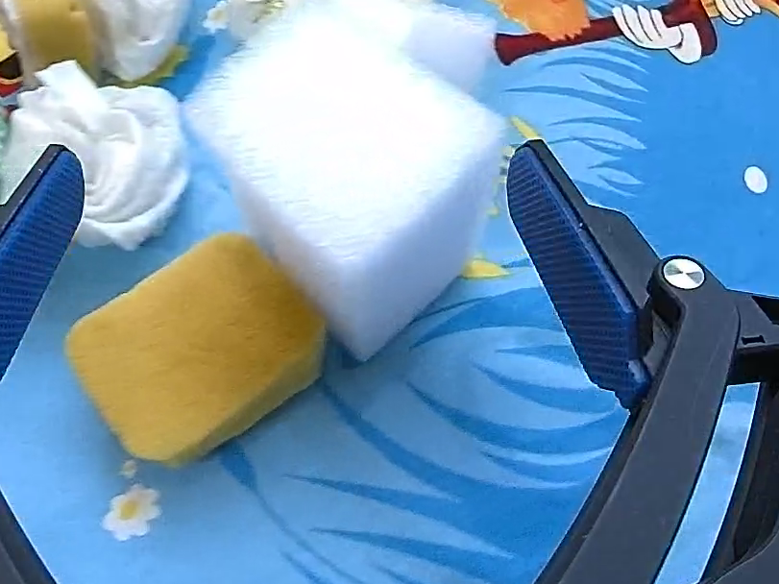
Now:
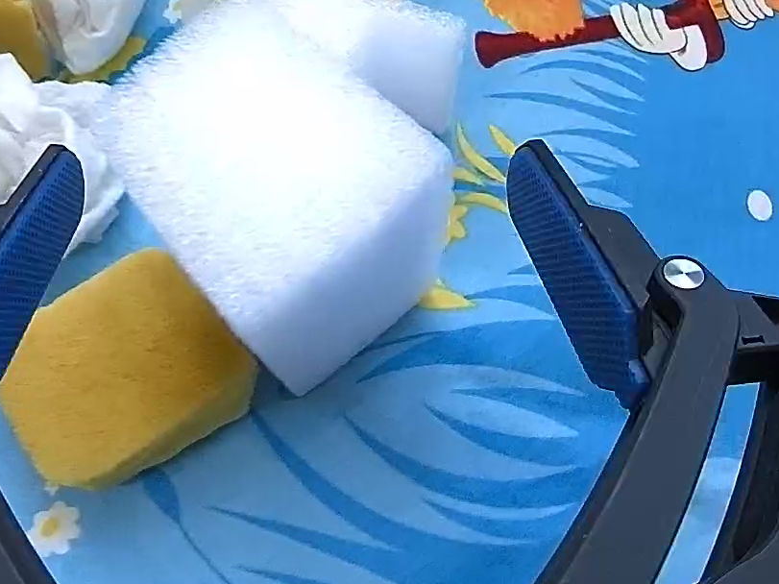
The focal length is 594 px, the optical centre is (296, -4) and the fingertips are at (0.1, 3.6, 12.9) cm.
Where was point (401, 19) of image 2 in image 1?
[439, 20]
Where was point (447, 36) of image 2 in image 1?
[479, 33]
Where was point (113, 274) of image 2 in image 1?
[193, 257]
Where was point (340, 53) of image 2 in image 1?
[397, 47]
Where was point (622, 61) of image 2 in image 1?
[626, 57]
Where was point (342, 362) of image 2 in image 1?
[400, 328]
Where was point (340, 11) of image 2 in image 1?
[389, 13]
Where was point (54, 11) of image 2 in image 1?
[107, 21]
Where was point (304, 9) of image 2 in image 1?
[360, 11]
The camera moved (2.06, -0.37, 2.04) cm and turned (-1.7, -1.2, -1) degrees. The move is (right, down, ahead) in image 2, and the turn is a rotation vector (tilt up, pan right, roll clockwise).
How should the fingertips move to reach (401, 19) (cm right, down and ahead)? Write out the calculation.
Same point in image 1: (439, 20)
Lens distortion: small
With the camera's turn undone = (439, 20) rotated by (1.7, 1.2, 1) degrees = (452, 5)
Shift in x = 452 - 401 = 51 px
Pixels from centre = 452 - 296 = 156 px
Depth = (focal length * move right - pixels from centre * move ahead) / shift = (594 * 2.06 - 156 * 2.04) / 51 = (1223.64 - 318.24) / 51 = 905.4 / 51 = 17.8 cm
Right of the camera = (x - centre x) * depth / focal length = (401 - 296) * 17.8 / 594 = 3.1 cm
Down from the camera = (y - centre y) * depth / focal length = (19 - (-4)) * 17.8 / 594 = 0.7 cm
From the fingertips = (right, down, depth) - fingertips = (3.1, 0.7, 17.8) - (0.1, 3.6, 12.9) = (3.0, -2.9, 4.9) cm
Between the fingers? no
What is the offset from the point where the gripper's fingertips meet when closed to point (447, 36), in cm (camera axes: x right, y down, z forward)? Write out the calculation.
Same point in image 1: (479, 33)
Lens distortion: too large to triangulate
Estimated depth ≈ 16.8 cm
Right of the camera = (x - centre x) * depth / focal length = (447 - 296) * 16.8 / 594 = 4.3 cm
Down from the camera = (y - centre y) * depth / focal length = (36 - (-4)) * 16.8 / 594 = 1.1 cm
From the fingertips = (right, down, depth) - fingertips = (4.3, 1.1, 16.8) - (0.1, 3.6, 12.9) = (4.2, -2.5, 3.9) cm
Between the fingers? no
